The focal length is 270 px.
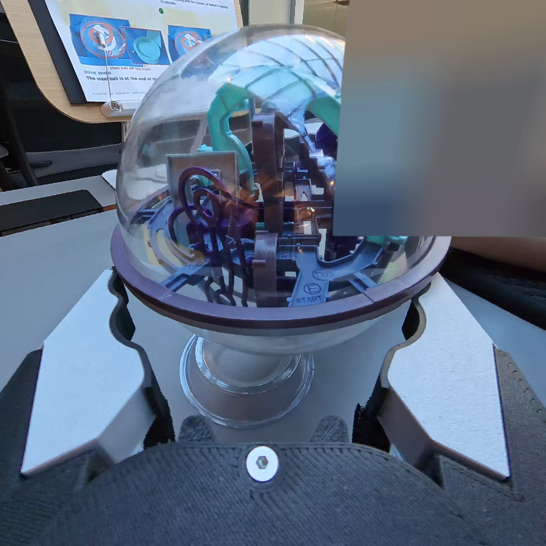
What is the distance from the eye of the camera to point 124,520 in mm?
43

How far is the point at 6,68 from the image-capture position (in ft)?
2.69

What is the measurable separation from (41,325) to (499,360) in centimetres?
32.8

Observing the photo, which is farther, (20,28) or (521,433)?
(20,28)

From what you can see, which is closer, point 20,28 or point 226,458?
point 226,458

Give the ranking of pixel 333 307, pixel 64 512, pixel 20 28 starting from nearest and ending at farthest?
1. pixel 64 512
2. pixel 333 307
3. pixel 20 28

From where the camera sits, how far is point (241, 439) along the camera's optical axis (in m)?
0.18

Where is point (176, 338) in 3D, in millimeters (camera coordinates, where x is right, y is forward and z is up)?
(-88, 244, -60)

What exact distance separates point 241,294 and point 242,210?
30 mm

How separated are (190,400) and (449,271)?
32.6 centimetres

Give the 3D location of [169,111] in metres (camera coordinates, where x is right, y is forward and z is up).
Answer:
(-0.041, 0.106, 0.063)

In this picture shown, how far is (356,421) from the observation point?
19.2cm

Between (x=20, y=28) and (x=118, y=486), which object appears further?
(x=20, y=28)

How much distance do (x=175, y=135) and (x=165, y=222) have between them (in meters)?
0.03

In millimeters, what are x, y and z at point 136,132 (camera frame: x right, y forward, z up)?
(-56, 110, 57)

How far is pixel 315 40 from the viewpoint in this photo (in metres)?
0.11

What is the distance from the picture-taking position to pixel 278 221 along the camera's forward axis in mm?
97

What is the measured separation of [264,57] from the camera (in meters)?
0.11

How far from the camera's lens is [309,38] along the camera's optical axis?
11.0cm

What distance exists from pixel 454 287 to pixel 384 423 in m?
0.32

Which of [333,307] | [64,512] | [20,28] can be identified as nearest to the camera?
[64,512]

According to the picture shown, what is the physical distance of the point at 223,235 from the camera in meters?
0.10

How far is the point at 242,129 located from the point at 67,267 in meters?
0.32
